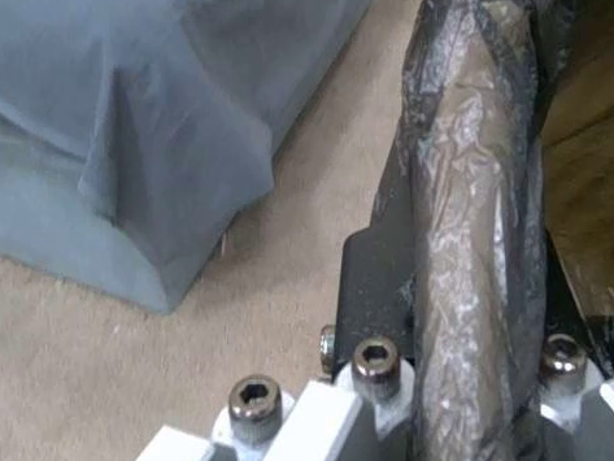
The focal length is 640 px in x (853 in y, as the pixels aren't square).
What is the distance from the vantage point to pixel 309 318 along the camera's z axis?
2.344ft

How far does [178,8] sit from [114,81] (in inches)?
2.82

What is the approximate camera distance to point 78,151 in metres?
0.589

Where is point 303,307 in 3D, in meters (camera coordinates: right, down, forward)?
(-0.002, 0.063, 0.727)

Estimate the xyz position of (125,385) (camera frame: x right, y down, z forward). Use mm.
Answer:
(-184, 118, 694)

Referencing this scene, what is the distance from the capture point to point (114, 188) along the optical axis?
0.572m

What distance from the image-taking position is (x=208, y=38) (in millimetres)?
589

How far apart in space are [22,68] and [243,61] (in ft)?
0.638

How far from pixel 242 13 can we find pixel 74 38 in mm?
160

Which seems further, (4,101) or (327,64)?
(327,64)

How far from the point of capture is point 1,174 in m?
0.707

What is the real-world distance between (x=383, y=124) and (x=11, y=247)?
19.07 inches

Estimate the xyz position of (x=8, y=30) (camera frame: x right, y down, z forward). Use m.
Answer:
(-0.251, -0.128, 0.563)

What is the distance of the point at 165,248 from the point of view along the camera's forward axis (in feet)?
2.087

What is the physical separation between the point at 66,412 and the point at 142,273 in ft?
0.405

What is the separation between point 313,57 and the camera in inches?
31.62

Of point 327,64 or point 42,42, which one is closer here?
point 42,42

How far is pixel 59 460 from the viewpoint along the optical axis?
0.643 metres

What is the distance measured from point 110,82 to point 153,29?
0.048 metres

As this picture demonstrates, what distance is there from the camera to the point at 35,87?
57.7 cm
